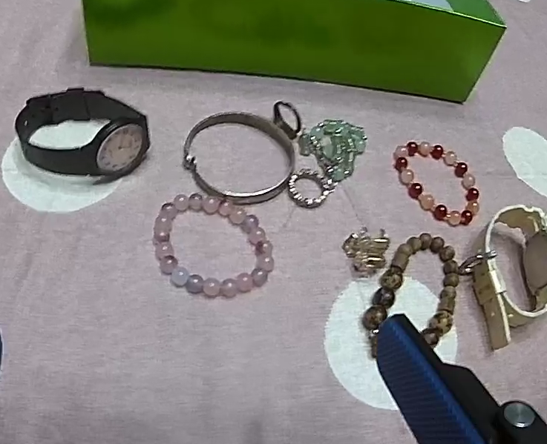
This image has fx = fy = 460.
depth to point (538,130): 327 mm.
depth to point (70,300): 188 mm.
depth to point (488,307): 222 mm.
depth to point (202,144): 250 mm.
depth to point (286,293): 213 mm.
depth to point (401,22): 254 mm.
